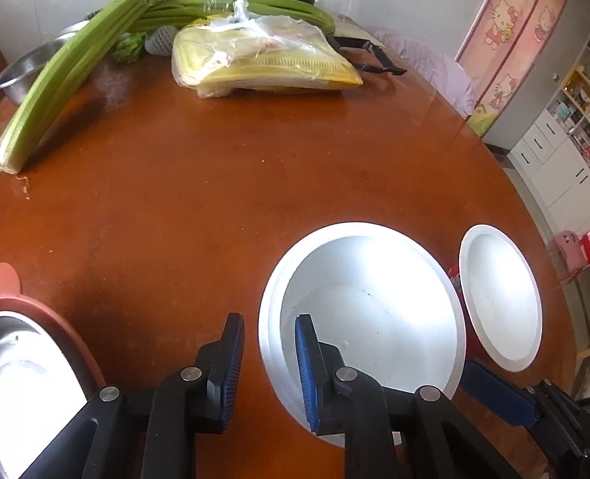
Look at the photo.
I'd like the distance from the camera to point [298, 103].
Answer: Roughly 28.1cm
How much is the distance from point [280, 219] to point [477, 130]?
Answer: Roughly 230.8cm
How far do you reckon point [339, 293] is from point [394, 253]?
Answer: Roughly 4.0cm
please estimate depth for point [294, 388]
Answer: Roughly 8.8cm
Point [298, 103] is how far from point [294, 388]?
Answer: Roughly 28.2cm
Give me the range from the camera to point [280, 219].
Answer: Roughly 19.4cm
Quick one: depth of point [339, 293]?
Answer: Roughly 15.5cm
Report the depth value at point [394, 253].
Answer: Roughly 14.1cm
